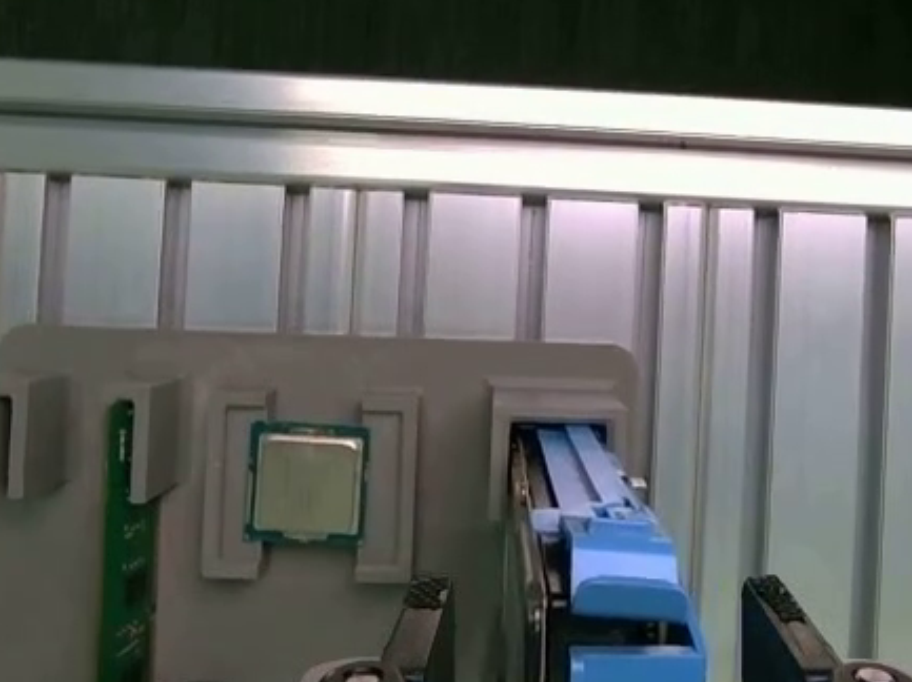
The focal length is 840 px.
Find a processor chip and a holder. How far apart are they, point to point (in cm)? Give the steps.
Processor chip: at (308, 483), depth ≈ 25.6 cm
Holder: at (422, 375), depth ≈ 27.0 cm
Gap across the image ≈ 4.5 cm
Depth gap = 27.0 - 25.6 = 1.4 cm
Distance = √(gap across the image² + depth gap²) = √(4.5² + 1.4²) = 4.7 cm
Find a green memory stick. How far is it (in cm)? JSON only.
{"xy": [116, 577], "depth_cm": 24.3}
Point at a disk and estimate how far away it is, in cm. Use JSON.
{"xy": [609, 586], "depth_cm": 12.0}
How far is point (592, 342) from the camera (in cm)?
27.9
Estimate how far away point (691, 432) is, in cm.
28.3
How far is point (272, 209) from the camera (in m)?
0.277
